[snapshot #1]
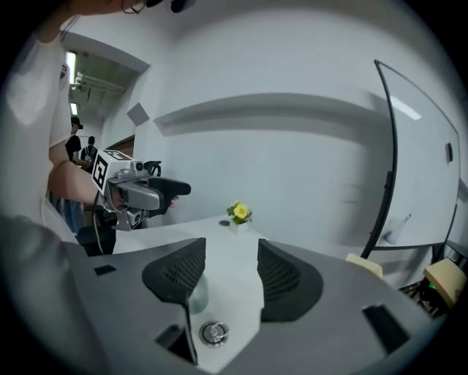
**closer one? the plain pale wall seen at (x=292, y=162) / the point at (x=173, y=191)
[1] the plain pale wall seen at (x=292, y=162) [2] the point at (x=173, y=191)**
2

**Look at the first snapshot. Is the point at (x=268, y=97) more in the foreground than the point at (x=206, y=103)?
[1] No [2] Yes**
2

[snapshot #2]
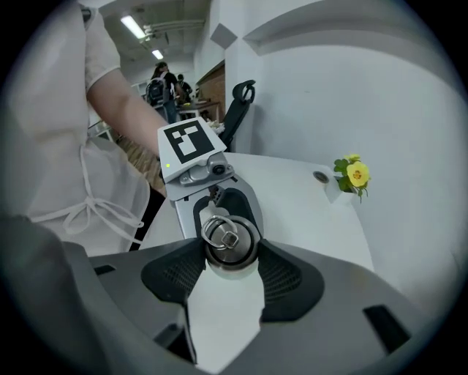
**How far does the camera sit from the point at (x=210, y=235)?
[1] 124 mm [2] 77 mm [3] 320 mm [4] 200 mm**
2

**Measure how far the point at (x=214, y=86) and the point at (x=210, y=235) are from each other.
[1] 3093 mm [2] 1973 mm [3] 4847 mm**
1

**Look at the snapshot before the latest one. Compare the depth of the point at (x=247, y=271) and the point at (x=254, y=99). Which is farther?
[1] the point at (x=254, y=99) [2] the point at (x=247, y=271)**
1

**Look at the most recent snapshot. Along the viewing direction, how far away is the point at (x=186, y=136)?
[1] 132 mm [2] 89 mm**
1

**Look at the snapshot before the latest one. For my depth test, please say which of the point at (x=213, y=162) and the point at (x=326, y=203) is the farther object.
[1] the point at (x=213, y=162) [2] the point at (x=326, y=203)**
1

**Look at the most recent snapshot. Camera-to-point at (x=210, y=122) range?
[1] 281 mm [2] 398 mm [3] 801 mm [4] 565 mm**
3

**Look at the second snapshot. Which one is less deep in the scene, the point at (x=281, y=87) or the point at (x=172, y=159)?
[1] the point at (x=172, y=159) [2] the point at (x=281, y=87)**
1

